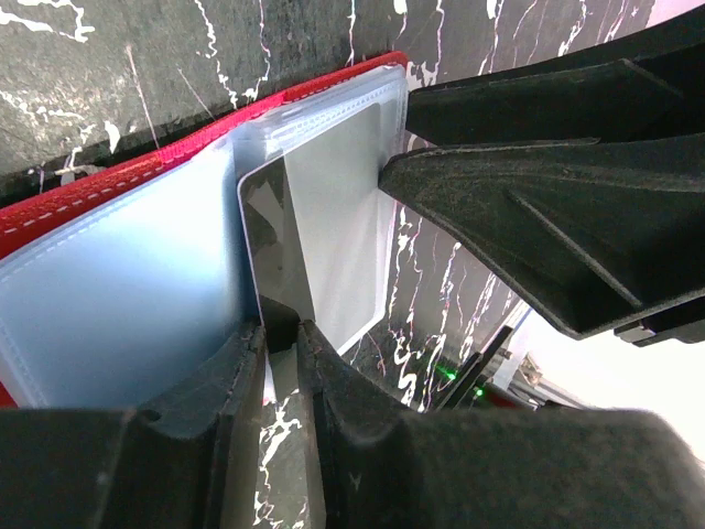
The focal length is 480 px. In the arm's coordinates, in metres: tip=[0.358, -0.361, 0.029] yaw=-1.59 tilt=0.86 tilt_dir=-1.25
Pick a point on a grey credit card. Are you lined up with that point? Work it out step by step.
Grey credit card: pixel (274, 236)
Spot straight below the gripper: (252, 308)
Offset right in the image ≈ -0.006 m, ignoring height (the point only appears right of the landing spot because of the viewpoint)
Offset up in the image ≈ 0.037 m
Image right, in the arm's axes = (cos(yaw), sin(yaw)) = (cos(-1.59), sin(-1.59)) = (-0.019, -1.000)
Image up, in the arm's axes = (-sin(yaw), cos(yaw)) = (1.000, -0.019)
Move = offset right × image right + offset up × image up = -0.006 × (-0.019, -1.000) + 0.037 × (1.000, -0.019) = (0.037, 0.005) m
New position = tip + move = (0.358, -0.361) + (0.037, 0.005) = (0.395, -0.356) m
Distance to move = √(0.037² + 0.005²) = 0.037 m
Lined up (within 0.02 m)? 0.037 ≥ 0.02, so no
